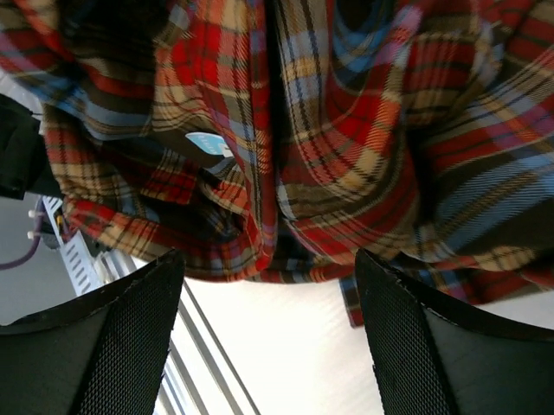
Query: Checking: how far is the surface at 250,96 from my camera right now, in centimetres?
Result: 12.1 centimetres
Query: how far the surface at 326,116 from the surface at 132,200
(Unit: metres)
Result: 0.135 metres
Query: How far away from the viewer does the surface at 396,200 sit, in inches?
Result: 5.4 inches
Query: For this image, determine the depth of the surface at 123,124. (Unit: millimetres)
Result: 162 millimetres
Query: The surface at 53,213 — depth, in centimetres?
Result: 42.3 centimetres
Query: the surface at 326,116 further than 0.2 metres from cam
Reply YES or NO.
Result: NO
